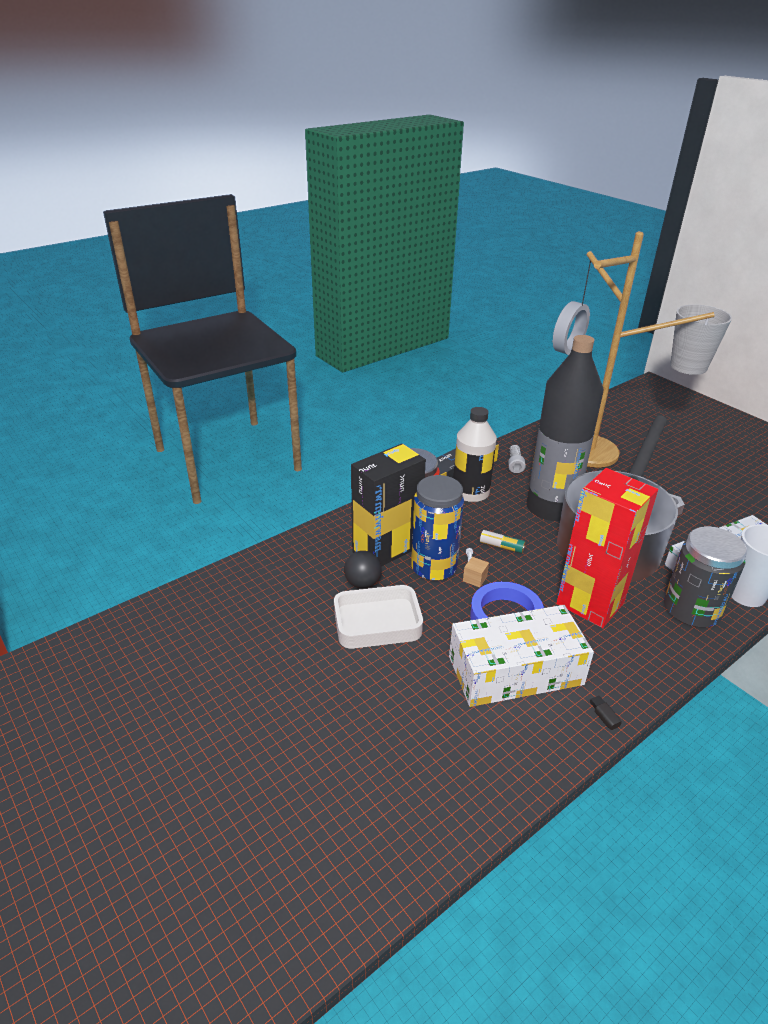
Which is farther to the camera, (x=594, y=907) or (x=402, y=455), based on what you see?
(x=594, y=907)

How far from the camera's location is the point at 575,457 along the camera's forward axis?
1.144 meters

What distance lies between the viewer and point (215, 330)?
2421 millimetres

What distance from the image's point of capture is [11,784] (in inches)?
32.09

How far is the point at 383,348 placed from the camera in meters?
3.280

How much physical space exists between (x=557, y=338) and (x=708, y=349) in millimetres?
260

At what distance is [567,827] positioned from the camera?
59.53 inches

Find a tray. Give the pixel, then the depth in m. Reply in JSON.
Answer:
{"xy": [377, 616], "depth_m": 1.031}

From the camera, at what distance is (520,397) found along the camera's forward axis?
3040 millimetres

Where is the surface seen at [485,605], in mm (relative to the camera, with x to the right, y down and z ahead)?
(150, 138, 1056)

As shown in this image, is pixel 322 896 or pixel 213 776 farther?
pixel 213 776

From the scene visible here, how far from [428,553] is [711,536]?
0.395 m

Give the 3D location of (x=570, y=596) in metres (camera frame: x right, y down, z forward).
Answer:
(0.270, 0.122, 1.034)

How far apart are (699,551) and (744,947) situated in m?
0.876

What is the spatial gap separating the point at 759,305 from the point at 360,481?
0.950m

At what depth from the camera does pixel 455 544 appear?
3.486 feet

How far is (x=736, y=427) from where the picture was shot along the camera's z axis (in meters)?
1.483

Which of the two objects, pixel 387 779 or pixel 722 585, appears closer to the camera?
pixel 387 779
